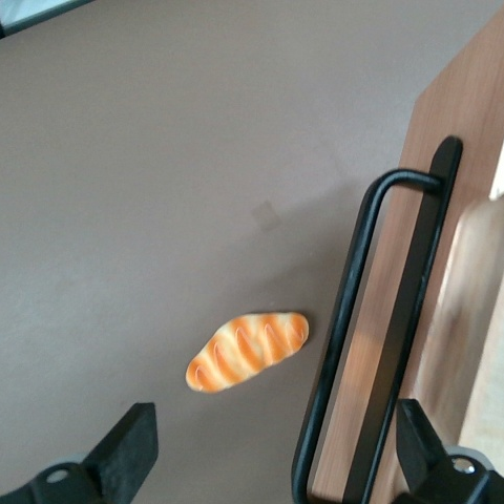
how wide would u say the small orange bread-shaped toy is
A. 89 millimetres B. 60 millimetres C. 133 millimetres D. 40 millimetres
Answer:
B. 60 millimetres
Sanity check: how long is the small orange bread-shaped toy really?
A. 88 millimetres B. 134 millimetres
Answer:
B. 134 millimetres
Tell me the distance between the camera and the small orange bread-shaped toy.
A. 197 millimetres B. 403 millimetres
Answer:
B. 403 millimetres
